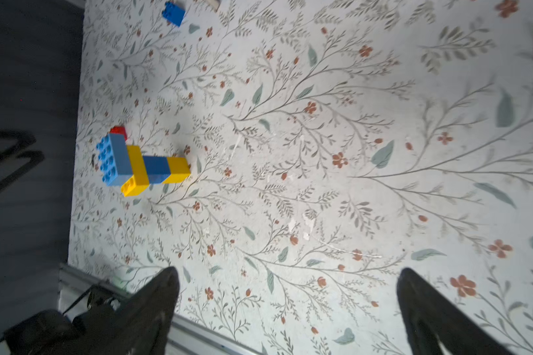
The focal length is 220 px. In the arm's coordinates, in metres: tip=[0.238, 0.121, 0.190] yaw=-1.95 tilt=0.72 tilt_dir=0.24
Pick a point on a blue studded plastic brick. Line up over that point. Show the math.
Blue studded plastic brick: pixel (116, 167)
Where the gripper would land: (362, 217)
Offset right in the image: about -0.297 m
Offset up in the image: about 0.052 m
Image right, in the arm's axes = (cos(yaw), sin(yaw)) = (cos(-1.95), sin(-1.95)) = (-0.370, -0.929)
Image up, in the arm's axes = (-sin(yaw), cos(yaw)) = (0.929, -0.370)
Move = offset right * image right + offset up * image up = -0.297 * (-0.370, -0.929) + 0.052 * (0.929, -0.370) = (0.158, 0.257) m
Goal = tip + move = (0.238, 0.121) + (0.158, 0.257) = (0.396, 0.378) m
Distance to move = sqrt(0.158^2 + 0.257^2) = 0.302 m
Lined up to begin with (within 0.02 m)? 0.302 >= 0.02, so no
